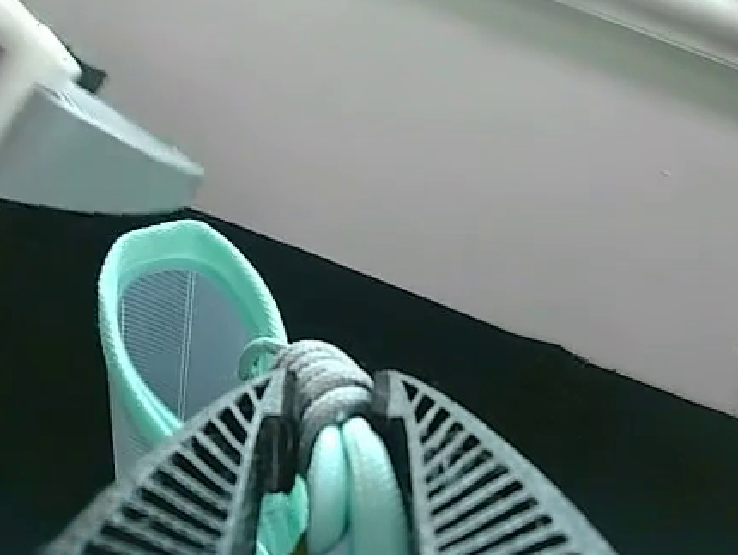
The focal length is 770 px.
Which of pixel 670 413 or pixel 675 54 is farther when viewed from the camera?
pixel 670 413

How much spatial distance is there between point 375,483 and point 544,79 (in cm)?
36.9

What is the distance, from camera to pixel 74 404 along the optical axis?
0.436 meters

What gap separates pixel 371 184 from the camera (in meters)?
0.526

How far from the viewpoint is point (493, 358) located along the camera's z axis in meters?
0.547

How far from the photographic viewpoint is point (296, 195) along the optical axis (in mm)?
550

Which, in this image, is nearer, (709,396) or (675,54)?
(675,54)

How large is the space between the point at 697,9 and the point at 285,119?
25.9 centimetres

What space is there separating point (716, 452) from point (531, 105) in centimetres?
27.3

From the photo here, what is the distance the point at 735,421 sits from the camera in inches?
21.86

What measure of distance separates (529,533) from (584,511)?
399 millimetres

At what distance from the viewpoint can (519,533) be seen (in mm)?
94

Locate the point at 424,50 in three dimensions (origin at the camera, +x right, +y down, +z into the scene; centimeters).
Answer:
(3.3, -13.3, 45.2)

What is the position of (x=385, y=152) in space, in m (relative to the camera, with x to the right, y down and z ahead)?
(0.011, -0.082, 0.506)

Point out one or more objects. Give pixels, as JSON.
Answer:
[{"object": "grey zip cord", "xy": [320, 372]}]

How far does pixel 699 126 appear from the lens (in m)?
0.430

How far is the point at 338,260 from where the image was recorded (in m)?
0.577

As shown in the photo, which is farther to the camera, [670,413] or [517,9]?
[670,413]
